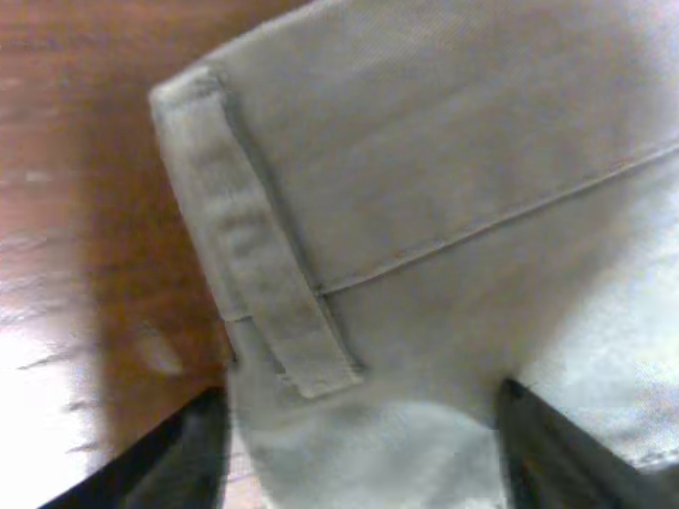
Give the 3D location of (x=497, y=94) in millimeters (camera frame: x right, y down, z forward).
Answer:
(30, -30, 84)

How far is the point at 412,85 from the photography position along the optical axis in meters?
0.08

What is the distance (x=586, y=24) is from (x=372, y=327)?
0.07 m

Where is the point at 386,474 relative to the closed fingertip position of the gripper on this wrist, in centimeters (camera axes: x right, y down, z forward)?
(0.6, 1.2, 0.1)

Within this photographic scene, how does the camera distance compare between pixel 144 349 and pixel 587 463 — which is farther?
pixel 144 349

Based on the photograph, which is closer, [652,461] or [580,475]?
[580,475]

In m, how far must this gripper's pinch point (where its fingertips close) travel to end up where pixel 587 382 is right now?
0.05

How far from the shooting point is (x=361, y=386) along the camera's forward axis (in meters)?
0.09

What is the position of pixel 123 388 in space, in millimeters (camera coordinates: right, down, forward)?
(-43, 27, 94)

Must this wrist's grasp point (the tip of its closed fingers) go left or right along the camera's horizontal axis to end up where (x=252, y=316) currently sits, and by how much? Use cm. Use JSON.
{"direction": "left", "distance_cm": 2.0}

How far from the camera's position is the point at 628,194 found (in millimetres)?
90

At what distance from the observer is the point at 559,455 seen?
6.7 cm

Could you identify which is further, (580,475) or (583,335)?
(583,335)

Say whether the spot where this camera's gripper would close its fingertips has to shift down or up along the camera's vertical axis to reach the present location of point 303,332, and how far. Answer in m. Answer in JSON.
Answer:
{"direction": "up", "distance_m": 0.020}

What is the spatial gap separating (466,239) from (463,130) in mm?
21

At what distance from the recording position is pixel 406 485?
0.10 m

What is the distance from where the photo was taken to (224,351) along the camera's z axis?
9.9 cm

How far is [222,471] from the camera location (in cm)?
9.5

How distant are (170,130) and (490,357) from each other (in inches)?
2.97

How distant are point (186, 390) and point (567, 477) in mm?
73

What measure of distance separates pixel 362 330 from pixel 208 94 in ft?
0.17

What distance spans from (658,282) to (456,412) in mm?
51

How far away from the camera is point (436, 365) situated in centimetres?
9.3

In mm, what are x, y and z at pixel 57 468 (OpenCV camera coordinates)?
(-56, 42, 93)

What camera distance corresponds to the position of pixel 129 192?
0.09m
